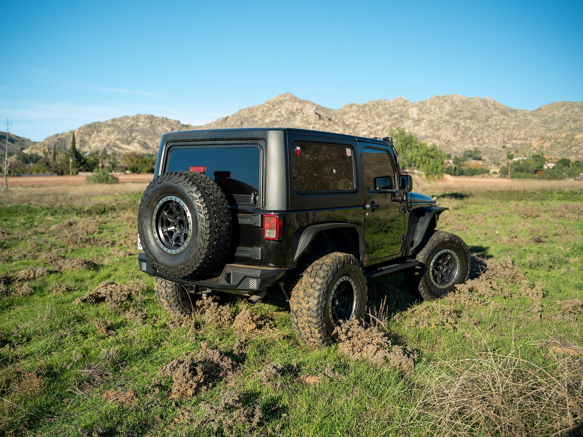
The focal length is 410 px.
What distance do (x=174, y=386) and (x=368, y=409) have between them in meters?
1.69

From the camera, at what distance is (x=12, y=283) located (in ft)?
23.2

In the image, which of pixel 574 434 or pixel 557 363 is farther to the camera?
pixel 557 363

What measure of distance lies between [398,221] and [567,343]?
2.48m

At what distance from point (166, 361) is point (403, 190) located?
3.77 m

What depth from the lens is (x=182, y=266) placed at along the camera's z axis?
3953 millimetres

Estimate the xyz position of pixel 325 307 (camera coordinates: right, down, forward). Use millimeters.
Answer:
(353, 924, 4213)

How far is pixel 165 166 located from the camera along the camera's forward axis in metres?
5.00

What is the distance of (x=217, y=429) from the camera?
3050mm

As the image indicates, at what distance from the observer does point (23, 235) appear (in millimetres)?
12551

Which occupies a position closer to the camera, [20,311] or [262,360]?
[262,360]

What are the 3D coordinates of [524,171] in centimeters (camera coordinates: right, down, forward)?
(4176, -849, 7139)

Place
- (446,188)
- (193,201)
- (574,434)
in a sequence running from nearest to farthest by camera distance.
(574,434)
(193,201)
(446,188)

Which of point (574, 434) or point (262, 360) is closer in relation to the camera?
point (574, 434)

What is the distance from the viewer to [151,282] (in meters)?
7.18

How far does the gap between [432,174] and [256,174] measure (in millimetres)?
28481

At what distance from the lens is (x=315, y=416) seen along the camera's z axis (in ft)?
10.5

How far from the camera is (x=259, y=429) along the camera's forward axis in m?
3.04

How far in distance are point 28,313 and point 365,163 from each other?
16.3 feet

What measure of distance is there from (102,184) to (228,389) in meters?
48.8

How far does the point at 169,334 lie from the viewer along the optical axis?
491 cm

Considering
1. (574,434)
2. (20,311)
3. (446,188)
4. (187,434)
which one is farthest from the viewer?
(446,188)

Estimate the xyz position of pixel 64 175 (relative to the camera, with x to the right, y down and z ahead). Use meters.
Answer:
(-42.59, -8.13, 77.59)
